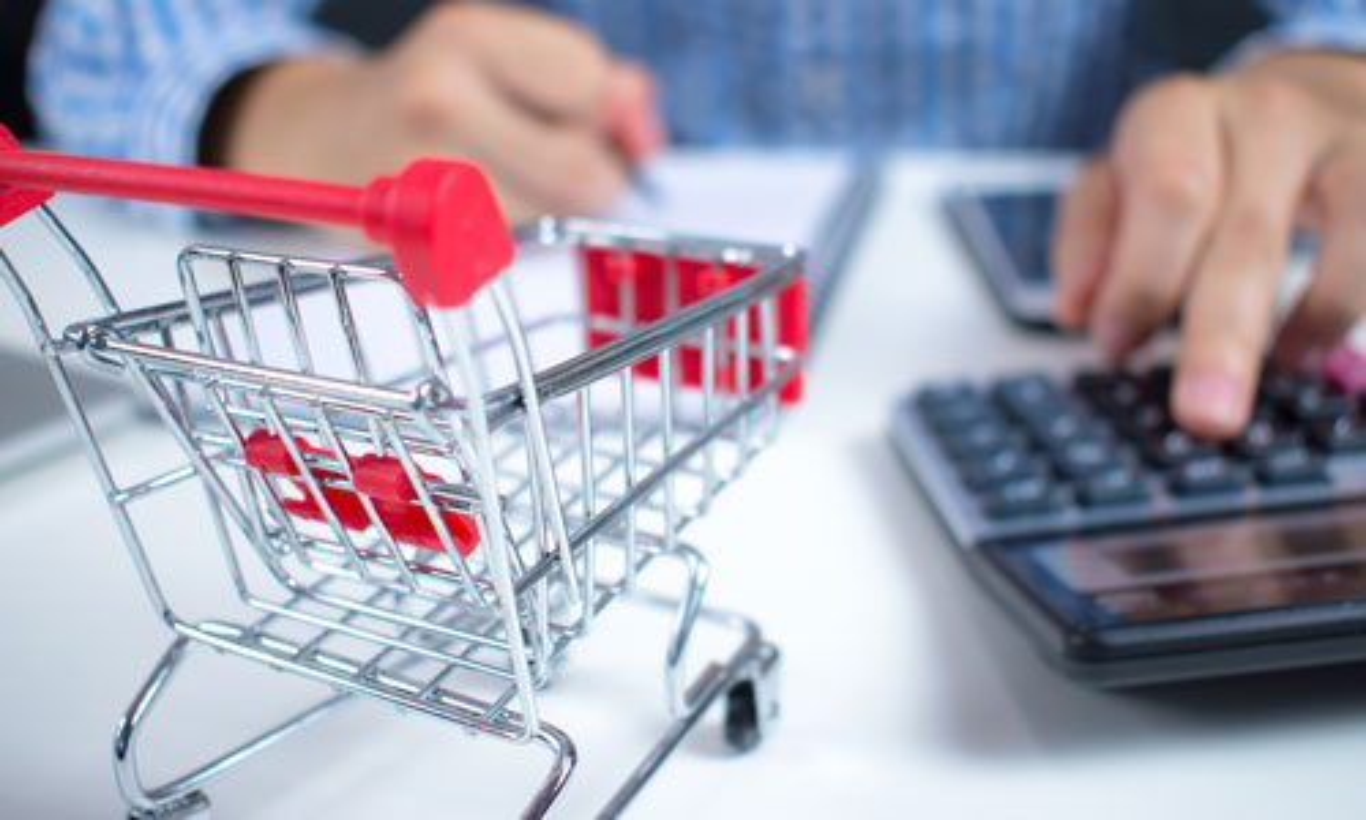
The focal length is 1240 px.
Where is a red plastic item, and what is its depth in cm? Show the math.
Position in the image: (370, 485)
Edge pixels: (244, 446), (476, 539)
Size in pixels = √((476 − 244)² + (539 − 446)²) = 250 px
Physical size ≈ 3.7 cm
Distance = focal length × physical size ÷ size in pixels = 1240 × 3.7 ÷ 250 = 18.4 cm
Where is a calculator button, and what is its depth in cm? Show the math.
Position in the image: (1176, 449)
Edge pixels: (1143, 449), (1217, 446)
Size in pixels = √((1217 − 1143)² + (449 − 446)²) = 74 px
Physical size ≈ 1.6 cm
Distance = focal length × physical size ÷ size in pixels = 1240 × 1.6 ÷ 74 = 26.8 cm
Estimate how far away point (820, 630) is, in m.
0.229
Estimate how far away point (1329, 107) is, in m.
0.315
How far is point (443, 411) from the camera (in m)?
0.162
